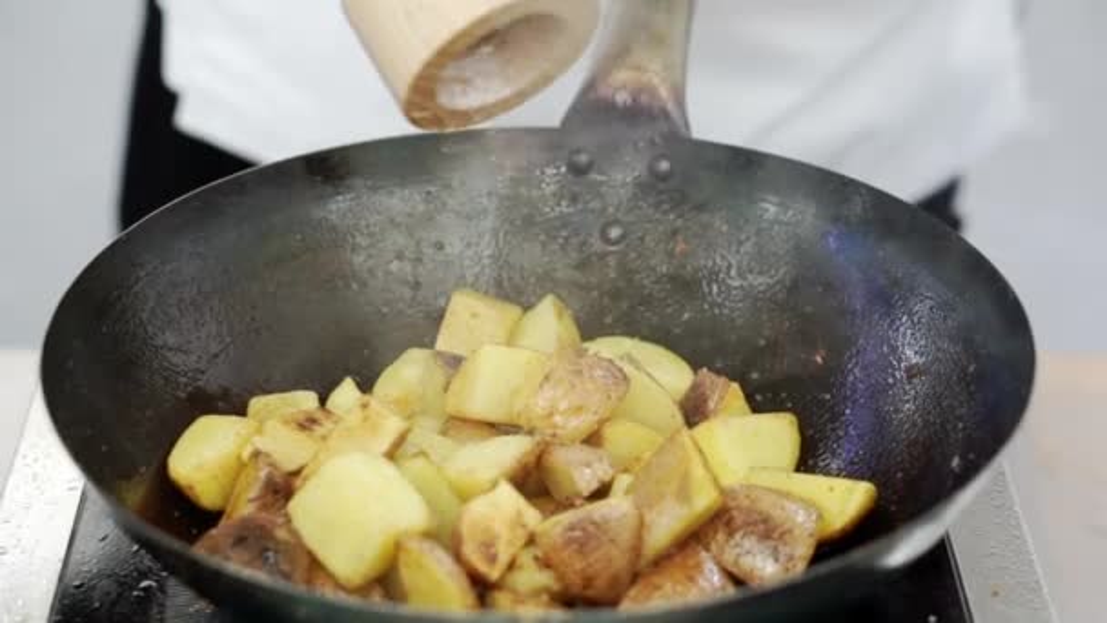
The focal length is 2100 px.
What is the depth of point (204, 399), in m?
0.703
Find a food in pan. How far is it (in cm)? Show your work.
Position in the image: (517, 476)
Endpoints: (168, 465), (873, 487)
Span in the image = √((873 - 168)² + (487 - 465)²) = 705 px
Real span ≈ 21.7 cm
Distance = focal length · real span / span in the image = 2100 · 21.7 / 705 = 64.6 cm
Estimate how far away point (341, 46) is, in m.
0.834
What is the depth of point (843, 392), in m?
0.709
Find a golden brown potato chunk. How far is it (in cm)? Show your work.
Position in the image: (357, 516)
Endpoints: (304, 543), (414, 487)
Span in the image = √((414 - 304)² + (543 - 487)²) = 123 px
Real span ≈ 3.6 cm
Distance = focal length · real span / span in the image = 2100 · 3.6 / 123 = 61.5 cm
